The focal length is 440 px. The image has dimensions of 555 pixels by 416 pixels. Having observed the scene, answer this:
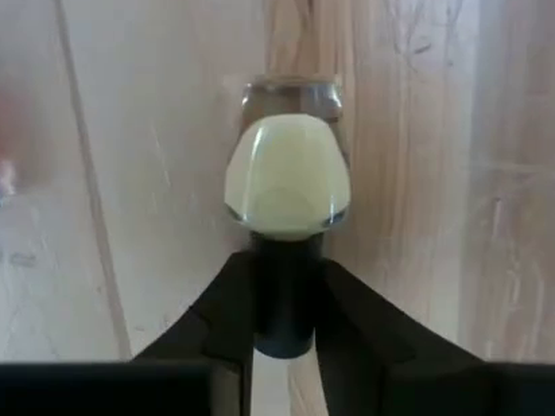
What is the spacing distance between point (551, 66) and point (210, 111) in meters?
0.062

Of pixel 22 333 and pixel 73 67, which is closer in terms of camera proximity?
pixel 73 67

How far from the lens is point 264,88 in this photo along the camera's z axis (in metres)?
0.082

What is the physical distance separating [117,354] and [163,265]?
0.029 metres

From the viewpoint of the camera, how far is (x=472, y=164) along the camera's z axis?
3.44 inches

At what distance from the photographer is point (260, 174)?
0.253 feet

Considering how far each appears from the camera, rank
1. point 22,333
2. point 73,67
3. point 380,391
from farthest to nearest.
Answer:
point 22,333, point 73,67, point 380,391

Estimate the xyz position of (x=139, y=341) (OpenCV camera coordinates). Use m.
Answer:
(-0.034, 0.032, 0.104)

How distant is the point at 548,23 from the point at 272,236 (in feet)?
0.200

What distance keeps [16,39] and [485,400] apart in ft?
0.311

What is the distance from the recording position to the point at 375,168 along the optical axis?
0.088 m

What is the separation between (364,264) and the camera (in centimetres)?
9.6

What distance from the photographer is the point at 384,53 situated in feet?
0.265

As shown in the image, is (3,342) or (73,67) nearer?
(73,67)

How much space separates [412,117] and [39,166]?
77 millimetres

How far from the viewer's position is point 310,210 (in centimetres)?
8.0

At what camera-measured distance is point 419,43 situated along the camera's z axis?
0.262 feet

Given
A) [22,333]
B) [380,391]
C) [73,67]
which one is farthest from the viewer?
[22,333]

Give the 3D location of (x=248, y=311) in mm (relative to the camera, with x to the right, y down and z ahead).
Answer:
(-5, 18, 76)

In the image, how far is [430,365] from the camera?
60 mm

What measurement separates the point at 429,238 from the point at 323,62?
0.042 meters

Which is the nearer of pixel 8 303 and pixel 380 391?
pixel 380 391

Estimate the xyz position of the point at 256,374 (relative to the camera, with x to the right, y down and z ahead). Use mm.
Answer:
(-5, 40, 106)
